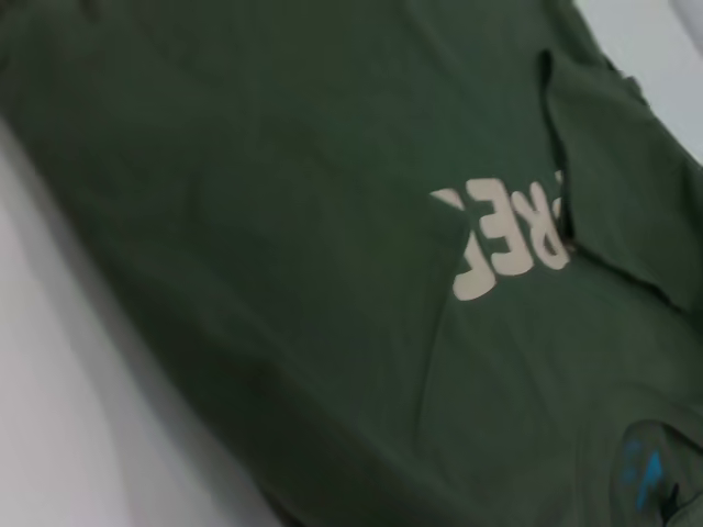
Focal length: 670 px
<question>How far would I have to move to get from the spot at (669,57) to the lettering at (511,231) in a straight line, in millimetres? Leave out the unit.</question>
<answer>467</answer>
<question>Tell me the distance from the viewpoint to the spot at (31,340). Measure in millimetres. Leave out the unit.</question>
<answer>183</answer>
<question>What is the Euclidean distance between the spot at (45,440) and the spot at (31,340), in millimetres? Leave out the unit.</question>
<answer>28</answer>
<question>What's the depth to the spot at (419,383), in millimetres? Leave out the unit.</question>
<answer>262</answer>
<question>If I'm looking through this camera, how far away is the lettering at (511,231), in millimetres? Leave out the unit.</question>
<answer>357</answer>
